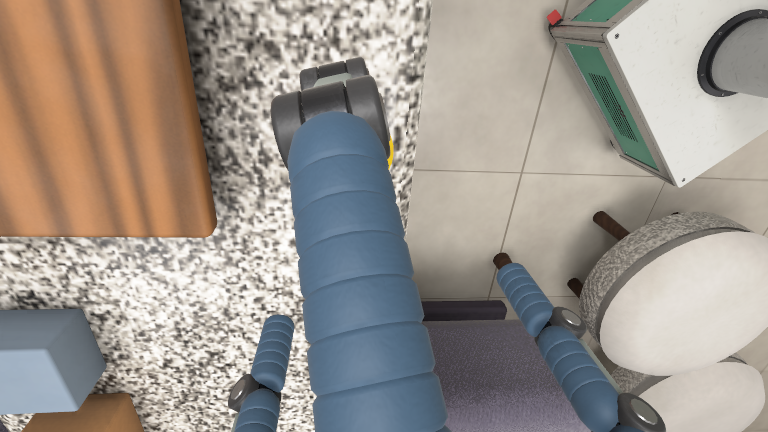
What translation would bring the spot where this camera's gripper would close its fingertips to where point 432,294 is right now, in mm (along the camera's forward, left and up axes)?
(1427, -214, -331)

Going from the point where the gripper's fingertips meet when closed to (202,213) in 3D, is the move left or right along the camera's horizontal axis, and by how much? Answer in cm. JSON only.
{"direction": "left", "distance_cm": 12.7}

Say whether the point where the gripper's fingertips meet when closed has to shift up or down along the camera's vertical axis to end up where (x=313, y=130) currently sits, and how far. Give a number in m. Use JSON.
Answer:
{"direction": "up", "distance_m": 0.026}

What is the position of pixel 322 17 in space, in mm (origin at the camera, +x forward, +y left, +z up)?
(244, 41, 132)

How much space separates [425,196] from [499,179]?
0.282 metres

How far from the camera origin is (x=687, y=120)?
0.972 metres

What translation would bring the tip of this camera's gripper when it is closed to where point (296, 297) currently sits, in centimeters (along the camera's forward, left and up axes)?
(18.0, 8.4, -6.6)

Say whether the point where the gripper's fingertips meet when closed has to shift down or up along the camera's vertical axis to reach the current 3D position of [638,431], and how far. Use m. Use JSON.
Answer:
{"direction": "down", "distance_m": 0.054}

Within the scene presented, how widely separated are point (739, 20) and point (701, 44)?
84 millimetres

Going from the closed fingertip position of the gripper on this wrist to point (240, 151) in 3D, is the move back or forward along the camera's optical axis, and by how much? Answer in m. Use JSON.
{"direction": "forward", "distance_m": 0.106}

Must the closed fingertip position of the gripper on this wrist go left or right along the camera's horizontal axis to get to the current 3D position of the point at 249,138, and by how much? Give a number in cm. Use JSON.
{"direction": "left", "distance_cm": 10.1}

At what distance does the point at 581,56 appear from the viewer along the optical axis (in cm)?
103.1

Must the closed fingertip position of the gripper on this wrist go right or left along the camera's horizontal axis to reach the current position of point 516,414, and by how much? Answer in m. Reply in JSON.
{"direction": "right", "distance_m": 0.329}

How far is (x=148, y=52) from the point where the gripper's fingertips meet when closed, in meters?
0.172

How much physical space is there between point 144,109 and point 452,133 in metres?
1.126

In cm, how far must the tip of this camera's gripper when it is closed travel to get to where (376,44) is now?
15.4

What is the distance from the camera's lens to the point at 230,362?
0.389 m

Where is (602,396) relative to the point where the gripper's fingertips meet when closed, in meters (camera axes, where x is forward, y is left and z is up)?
(-0.053, -0.075, -0.048)

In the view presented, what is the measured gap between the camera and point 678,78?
915mm

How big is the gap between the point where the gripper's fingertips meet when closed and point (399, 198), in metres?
0.147
